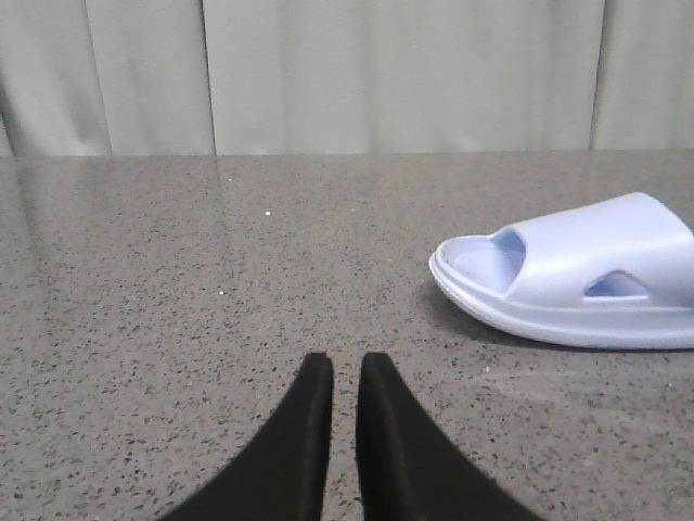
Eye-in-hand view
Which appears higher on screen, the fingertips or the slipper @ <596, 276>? the slipper @ <596, 276>
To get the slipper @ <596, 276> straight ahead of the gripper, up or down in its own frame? down
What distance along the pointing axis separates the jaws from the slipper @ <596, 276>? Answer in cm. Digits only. 14.2
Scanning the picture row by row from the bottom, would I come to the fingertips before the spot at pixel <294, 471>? no
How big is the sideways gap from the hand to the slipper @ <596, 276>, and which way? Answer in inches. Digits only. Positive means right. 4.9
